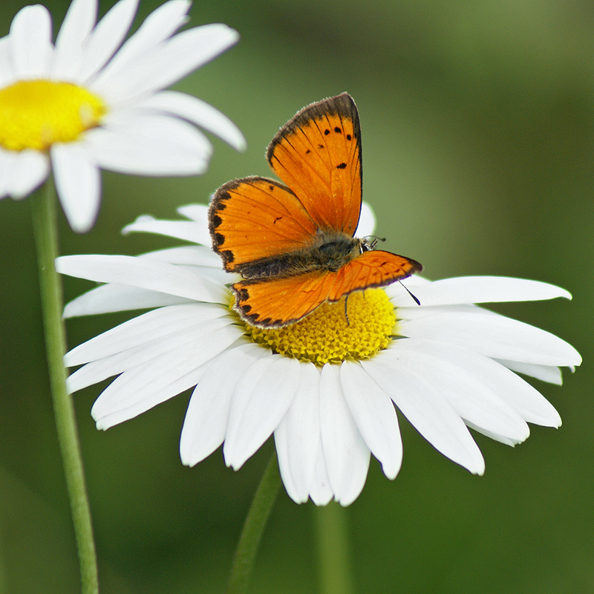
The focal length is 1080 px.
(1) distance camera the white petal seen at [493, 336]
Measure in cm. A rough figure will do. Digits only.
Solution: 10
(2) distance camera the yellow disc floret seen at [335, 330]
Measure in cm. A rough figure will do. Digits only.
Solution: 10
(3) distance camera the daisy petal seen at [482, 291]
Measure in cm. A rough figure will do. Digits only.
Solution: 10
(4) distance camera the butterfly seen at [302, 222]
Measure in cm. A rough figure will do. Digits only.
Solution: 11
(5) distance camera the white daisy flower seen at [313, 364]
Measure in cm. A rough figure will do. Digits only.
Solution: 9
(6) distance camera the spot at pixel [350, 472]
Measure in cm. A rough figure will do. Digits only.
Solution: 8
